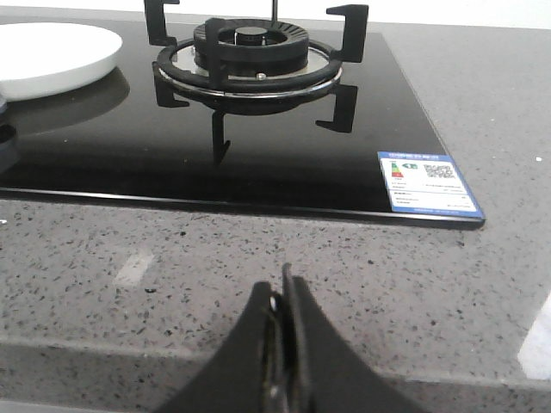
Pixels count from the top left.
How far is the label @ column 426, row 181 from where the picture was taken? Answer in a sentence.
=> Relative to the camera, the label @ column 426, row 181 sits at a depth of 24.7 centimeters.
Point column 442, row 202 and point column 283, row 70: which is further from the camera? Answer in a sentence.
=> In this photo, of point column 442, row 202 and point column 283, row 70, the more distant one is point column 283, row 70.
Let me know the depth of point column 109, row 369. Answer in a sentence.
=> The camera's distance to point column 109, row 369 comes out to 15.0 centimeters.
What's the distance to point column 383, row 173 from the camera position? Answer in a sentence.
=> Relative to the camera, point column 383, row 173 sits at a depth of 25.3 centimeters.
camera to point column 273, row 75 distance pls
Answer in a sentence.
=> From the viewpoint of this photo, point column 273, row 75 is 37.3 centimeters away.
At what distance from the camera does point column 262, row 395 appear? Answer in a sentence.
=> Seen from the camera, point column 262, row 395 lies at a depth of 6.5 centimeters.
